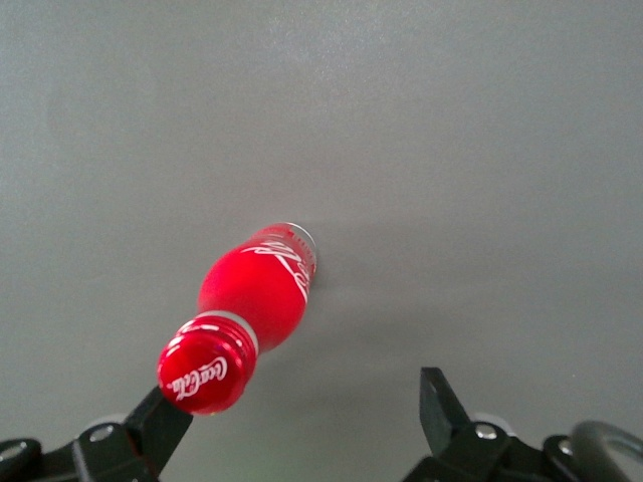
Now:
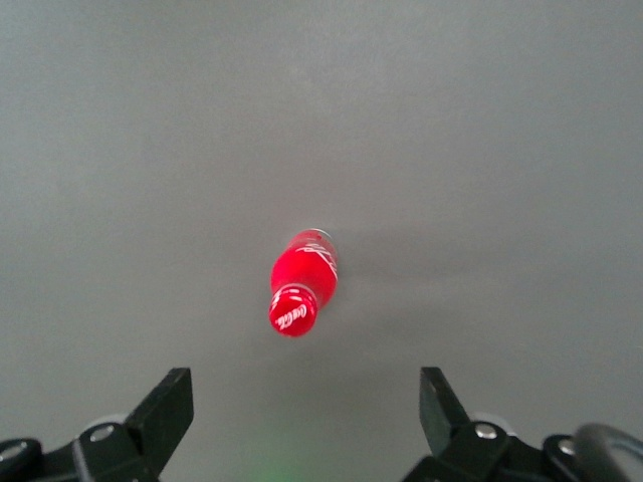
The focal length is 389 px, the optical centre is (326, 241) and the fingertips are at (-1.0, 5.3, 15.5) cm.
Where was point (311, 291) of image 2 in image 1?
[247, 326]
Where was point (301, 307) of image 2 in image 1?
[218, 362]
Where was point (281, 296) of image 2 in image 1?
[187, 337]
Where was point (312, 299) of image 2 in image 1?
[245, 342]
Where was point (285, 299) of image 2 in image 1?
[191, 345]
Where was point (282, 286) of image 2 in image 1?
[201, 313]
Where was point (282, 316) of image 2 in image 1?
[181, 378]
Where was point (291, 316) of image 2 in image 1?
[198, 378]
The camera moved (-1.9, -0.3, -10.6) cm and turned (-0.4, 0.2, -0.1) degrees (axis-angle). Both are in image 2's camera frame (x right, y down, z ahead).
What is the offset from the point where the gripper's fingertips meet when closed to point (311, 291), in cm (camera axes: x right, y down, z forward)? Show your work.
Match in image 1: (247, 326)
Lens distortion: small
With the camera's turn undone = (247, 326) rotated by (0.4, -0.2, 0.1) degrees = (246, 323)
Parallax in x = 246 - 311 = -65 px
Pixels from centre = 246 - 326 = -80 px
Depth = (focal length * move right - pixels from centre * move ahead) / parallax = (389 * (-1.9) - (-80) * (-10.6)) / (-65) = (-739.1 - 848) / (-65) = -1587.1 / (-65) = 24.4 cm
Right of the camera = (x - centre x) * depth / focal length = (311 - 326) * 24.4 / 389 = -0.9 cm
Down from the camera = (y - centre y) * depth / focal length = (291 - 241) * 24.4 / 389 = 3.1 cm
From the fingertips = (right, down, depth) - fingertips = (-0.9, 3.1, 24.4) - (-1.0, 5.3, 15.5) = (0.1, -2.2, 8.9) cm
Would the fingertips close on that exact spot? no
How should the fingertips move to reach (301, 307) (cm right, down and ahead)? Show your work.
Match in image 1: (218, 362)
Lens distortion: small
With the camera's turn undone = (218, 362) rotated by (0.4, -0.2, 0.1) degrees = (217, 359)
Parallax in x = 217 - 301 = -84 px
Pixels from centre = 217 - 326 = -109 px
Depth = (focal length * move right - pixels from centre * move ahead) / parallax = (389 * (-1.9) - (-109) * (-10.6)) / (-84) = (-739.1 - 1155.4) / (-84) = -1894.5 / (-84) = 22.6 cm
Right of the camera = (x - centre x) * depth / focal length = (301 - 326) * 22.6 / 389 = -1.5 cm
Down from the camera = (y - centre y) * depth / focal length = (307 - 241) * 22.6 / 389 = 3.8 cm
From the fingertips = (right, down, depth) - fingertips = (-1.5, 3.8, 22.6) - (-1.0, 5.3, 15.5) = (-0.5, -1.5, 7.1) cm
Would the fingertips close on that exact spot? no
